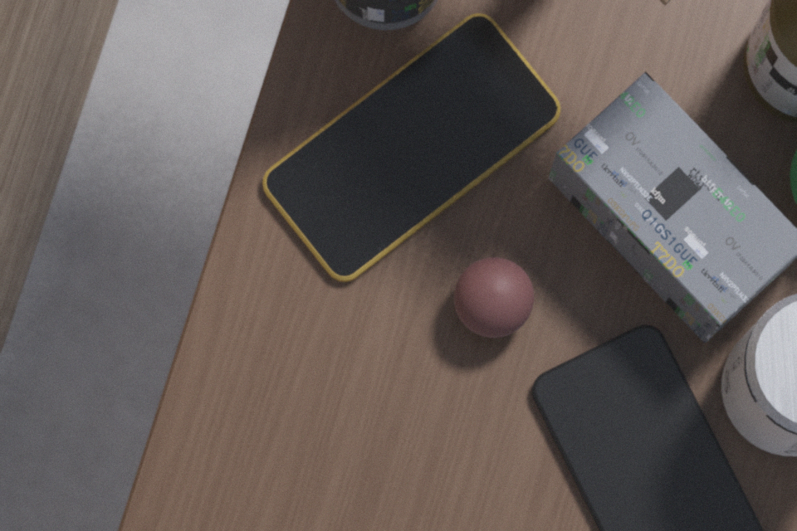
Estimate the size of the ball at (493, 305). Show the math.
Real span ~ 4.2 cm
Edge pixels: (493, 257), (493, 337)
Apparent span = 337 - 257 = 80 px
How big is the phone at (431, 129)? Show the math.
Real span ~ 15.7 cm
Edge pixels: (297, 234), (525, 58)
Apparent span = sqrt((525 - 297)**2 + (234 - 58)**2) = 288 px
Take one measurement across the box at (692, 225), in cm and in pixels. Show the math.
Real span ~ 12.4 cm
Edge pixels: (592, 119), (757, 293)
Apparent span = sqrt((757 - 592)**2 + (293 - 119)**2) = 240 px
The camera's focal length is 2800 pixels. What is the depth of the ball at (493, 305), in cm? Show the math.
Depth = focal length * real span / apparent span = 2800 * 4.2 / 80 = 147.0 cm
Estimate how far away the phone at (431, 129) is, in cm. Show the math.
Depth = focal length * real span / apparent span = 2800 * 15.7 / 288 = 152.6 cm
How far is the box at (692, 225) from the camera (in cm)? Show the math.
Depth = focal length * real span / apparent span = 2800 * 12.4 / 240 = 144.7 cm
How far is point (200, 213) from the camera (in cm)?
242.2
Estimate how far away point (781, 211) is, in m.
1.523
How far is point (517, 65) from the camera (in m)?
1.527
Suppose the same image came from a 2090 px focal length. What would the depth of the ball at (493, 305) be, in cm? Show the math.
Depth = focal length * real span / apparent span = 2090 * 4.2 / 80 = 109.7 cm
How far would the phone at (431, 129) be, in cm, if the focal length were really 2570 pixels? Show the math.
Depth = focal length * real span / apparent span = 2570 * 15.7 / 288 = 140.1 cm
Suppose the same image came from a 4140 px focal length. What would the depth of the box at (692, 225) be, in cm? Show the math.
Depth = focal length * real span / apparent span = 4140 * 12.4 / 240 = 213.9 cm
